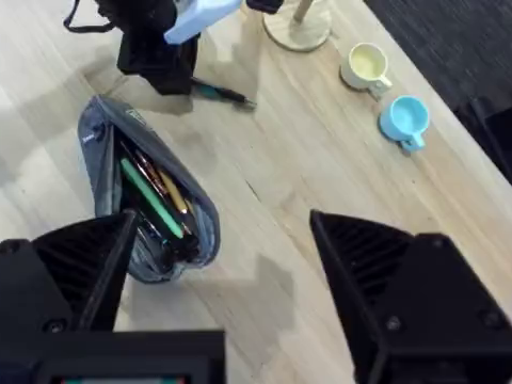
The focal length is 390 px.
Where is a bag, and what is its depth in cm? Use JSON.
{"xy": [118, 138], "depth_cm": 42.2}
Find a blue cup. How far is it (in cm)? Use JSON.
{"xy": [404, 117], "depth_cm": 53.2}
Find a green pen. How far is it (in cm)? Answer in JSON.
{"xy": [130, 171], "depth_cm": 44.6}
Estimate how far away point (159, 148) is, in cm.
41.9
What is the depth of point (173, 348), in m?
0.10
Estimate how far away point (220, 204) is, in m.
0.49
